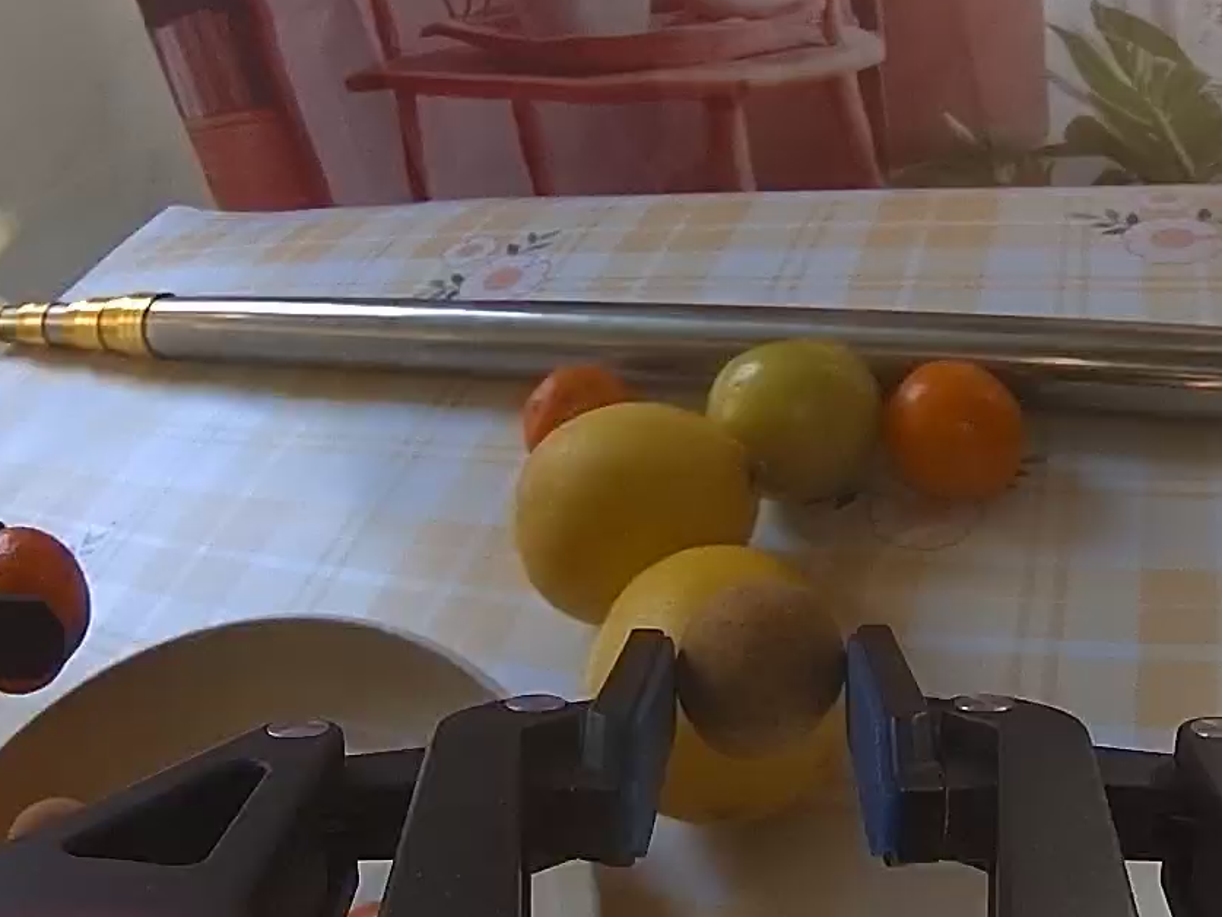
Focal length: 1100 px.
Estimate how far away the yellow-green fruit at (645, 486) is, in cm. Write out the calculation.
Actual span ~ 5.8 cm
Endpoints: (520, 556), (731, 439)
Span in pixels = sqrt((731 - 520)**2 + (556 - 439)**2) = 241 px
Distance = focal length * actual span / span in pixels = 1100 * 5.8 / 241 = 26.5 cm
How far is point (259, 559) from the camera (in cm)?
32.5
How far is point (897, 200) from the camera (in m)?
0.445
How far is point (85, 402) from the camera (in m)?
0.432
